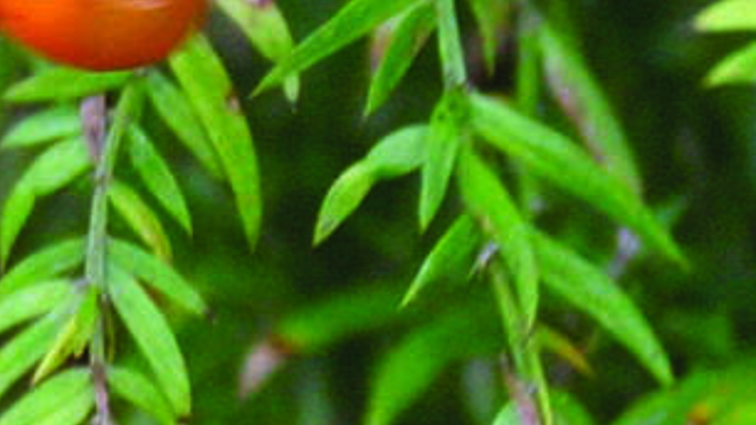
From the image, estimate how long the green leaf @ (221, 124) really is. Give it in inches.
About 0.4 in

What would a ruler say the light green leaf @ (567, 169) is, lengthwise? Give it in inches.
About 0.5 in

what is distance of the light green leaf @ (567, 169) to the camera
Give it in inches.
About 6.0 in

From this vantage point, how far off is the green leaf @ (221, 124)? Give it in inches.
About 5.8 in

